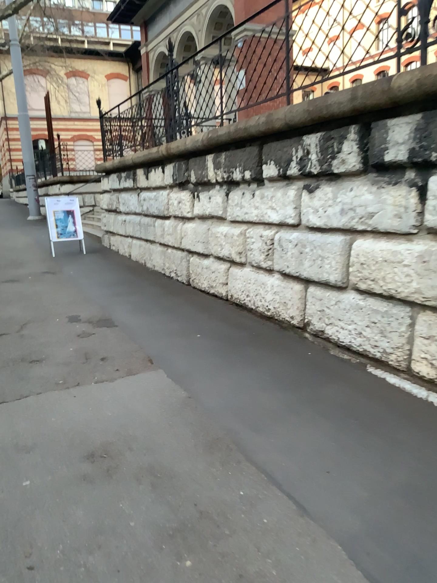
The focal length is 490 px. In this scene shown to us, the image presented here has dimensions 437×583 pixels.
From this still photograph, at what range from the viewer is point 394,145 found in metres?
3.30

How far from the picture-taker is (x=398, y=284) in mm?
3295

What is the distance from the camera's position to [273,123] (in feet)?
14.7

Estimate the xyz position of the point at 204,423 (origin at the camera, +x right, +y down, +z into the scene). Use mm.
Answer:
(-76, 831, 2928)

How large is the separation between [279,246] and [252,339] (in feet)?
3.04

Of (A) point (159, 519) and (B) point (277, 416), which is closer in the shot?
(A) point (159, 519)

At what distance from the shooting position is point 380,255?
3449 millimetres

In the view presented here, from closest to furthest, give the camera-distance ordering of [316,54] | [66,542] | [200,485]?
1. [66,542]
2. [200,485]
3. [316,54]

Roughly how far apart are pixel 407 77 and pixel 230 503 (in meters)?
2.65

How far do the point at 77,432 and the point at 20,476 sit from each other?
17.7 inches

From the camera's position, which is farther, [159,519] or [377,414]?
[377,414]

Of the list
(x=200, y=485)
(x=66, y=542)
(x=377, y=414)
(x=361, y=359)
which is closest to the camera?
(x=66, y=542)

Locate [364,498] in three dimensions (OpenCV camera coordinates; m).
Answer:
(0.66, 0.96, 2.20)

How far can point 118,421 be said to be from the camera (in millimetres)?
2980

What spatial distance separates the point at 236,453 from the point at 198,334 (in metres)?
2.02

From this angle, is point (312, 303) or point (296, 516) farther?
point (312, 303)

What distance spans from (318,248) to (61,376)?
2.30 m

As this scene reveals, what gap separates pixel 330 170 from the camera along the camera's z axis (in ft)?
13.0

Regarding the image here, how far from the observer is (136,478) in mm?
2410

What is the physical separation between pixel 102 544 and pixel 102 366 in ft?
6.53

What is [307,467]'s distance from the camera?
2455 mm

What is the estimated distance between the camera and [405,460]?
2480mm

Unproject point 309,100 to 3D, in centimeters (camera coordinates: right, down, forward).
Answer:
(75, -150, 397)
